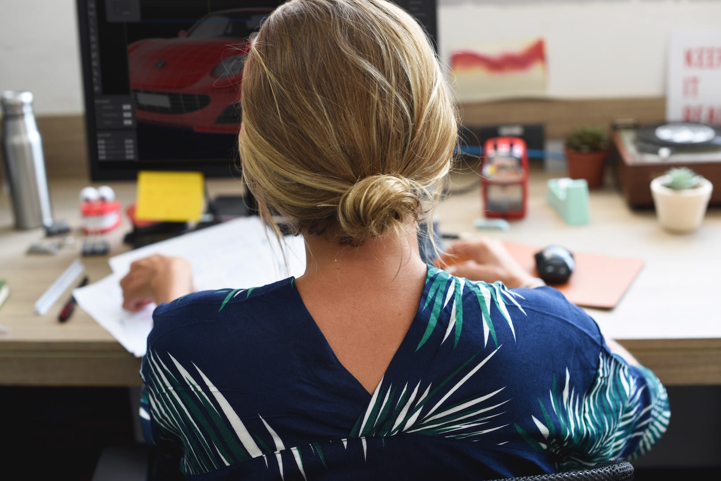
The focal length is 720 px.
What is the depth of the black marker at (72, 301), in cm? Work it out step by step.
Edge pixels: (88, 278), (60, 322)
Real size parallel to the image plane ≈ 8.3 cm
Apparent size = √((88 − 60)² + (322 − 278)²) = 52 px
Distance from the camera = focal length × real size ÷ apparent size = 720 × 8.3 ÷ 52 = 114.9 cm
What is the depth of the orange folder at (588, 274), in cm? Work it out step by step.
Edge pixels: (503, 245), (643, 264)
Real size parallel to the image plane ≈ 22.9 cm
Apparent size = √((643 − 503)² + (264 − 245)²) = 141 px
Distance from the camera = focal length × real size ÷ apparent size = 720 × 22.9 ÷ 141 = 116.9 cm
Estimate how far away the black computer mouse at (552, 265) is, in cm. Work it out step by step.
Edge pixels: (535, 264), (575, 264)
Real size parallel to the image plane ≈ 6.3 cm
Apparent size = 575 − 535 = 40 px
Distance from the camera = focal length × real size ÷ apparent size = 720 × 6.3 ÷ 40 = 113.4 cm
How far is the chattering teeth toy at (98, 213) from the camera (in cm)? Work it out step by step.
Edge pixels: (101, 186), (101, 234)
Real size parallel to the image plane ≈ 9.5 cm
Apparent size = 234 − 186 = 48 px
Distance from the camera = focal length × real size ÷ apparent size = 720 × 9.5 ÷ 48 = 142.5 cm
